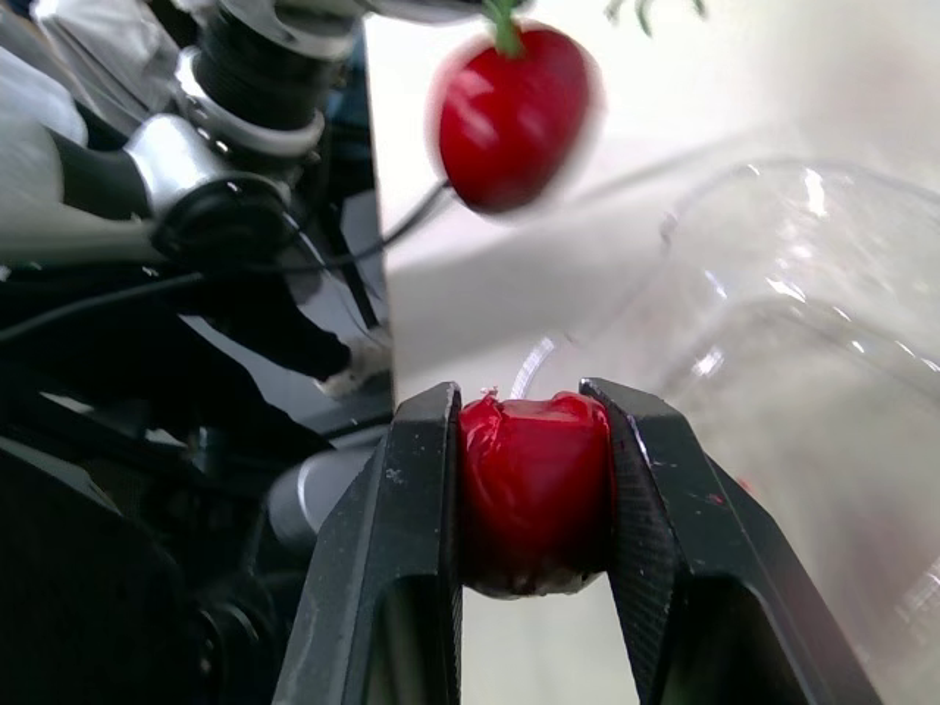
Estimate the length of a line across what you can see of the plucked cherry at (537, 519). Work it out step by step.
Real size ≈ 2.6 cm
Endpoints: (537, 401), (537, 595)
Size in the image = 595 - 401 = 194 px
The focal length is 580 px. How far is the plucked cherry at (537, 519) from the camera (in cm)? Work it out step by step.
Depth = focal length · real size / size in the image = 580 · 2.6 / 194 = 7.8 cm
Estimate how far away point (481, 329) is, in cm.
33.1
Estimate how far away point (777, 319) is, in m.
0.258
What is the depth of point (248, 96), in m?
0.260
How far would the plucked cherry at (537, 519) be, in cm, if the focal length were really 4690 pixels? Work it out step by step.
Depth = focal length · real size / size in the image = 4690 · 2.6 / 194 = 62.9 cm
